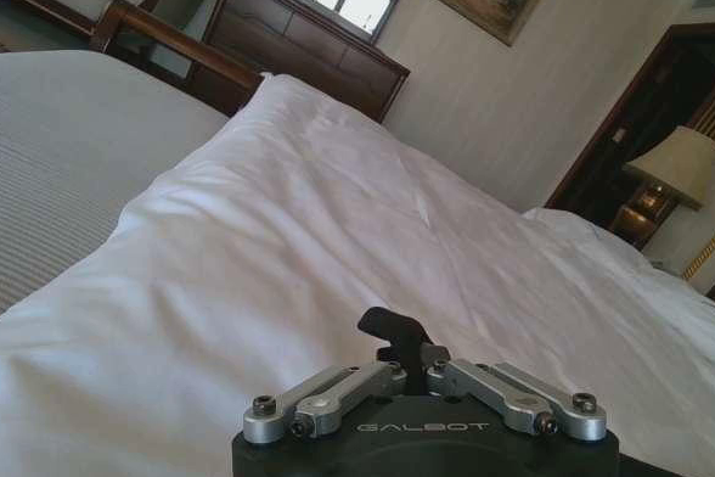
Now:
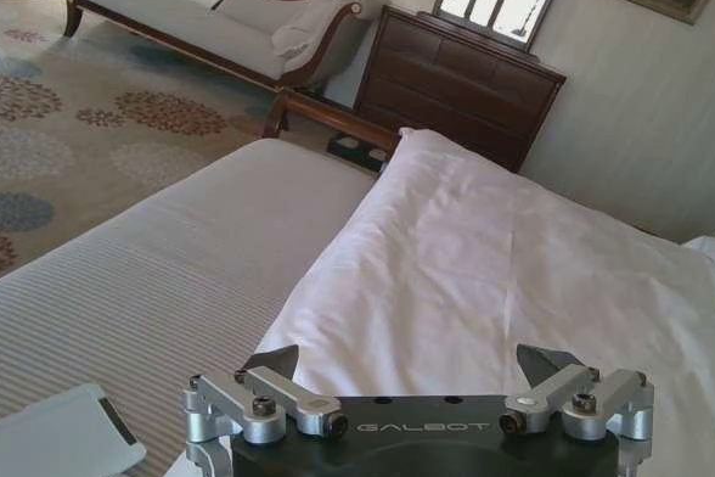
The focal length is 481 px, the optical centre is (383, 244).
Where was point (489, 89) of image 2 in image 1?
[337, 72]
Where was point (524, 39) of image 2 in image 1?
[370, 33]
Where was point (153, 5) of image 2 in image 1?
out of view
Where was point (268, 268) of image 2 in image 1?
[113, 162]
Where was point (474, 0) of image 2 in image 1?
out of view
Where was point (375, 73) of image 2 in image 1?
[216, 37]
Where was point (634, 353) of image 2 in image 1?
[529, 263]
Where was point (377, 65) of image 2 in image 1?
[220, 28]
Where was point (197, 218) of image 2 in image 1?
[0, 92]
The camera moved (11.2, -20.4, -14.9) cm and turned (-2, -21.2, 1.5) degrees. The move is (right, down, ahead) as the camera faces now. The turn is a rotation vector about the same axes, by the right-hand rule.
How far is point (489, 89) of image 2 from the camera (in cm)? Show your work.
Same point in image 1: (337, 72)
Lens distortion: small
With the camera's turn undone = (337, 72) rotated by (2, 21.2, -1.5) degrees = (514, 46)
Disparity in y = 46 - 89 = -43 px
Pixels from centre = 46 - 244 = -198 px
Depth = (focal length · move down - pixels from centre · move ahead) / disparity = (481 · (-20.4) - (-198) · (-14.9)) / (-43) = (-9812.4 - 2950.2) / (-43) = -12762.6 / (-43) = 296.8 cm
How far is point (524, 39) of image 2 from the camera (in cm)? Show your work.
Same point in image 1: (370, 33)
Lens distortion: small
With the camera's turn undone = (370, 33) rotated by (2, 21.2, -1.5) degrees = (550, -3)
Disparity in y = -3 - 39 = -42 px
Pixels from centre = -3 - 244 = -247 px
Depth = (focal length · move down - pixels from centre · move ahead) / disparity = (481 · (-20.4) - (-247) · (-14.9)) / (-42) = (-9812.4 - 3680.3) / (-42) = -13492.7 / (-42) = 321.3 cm
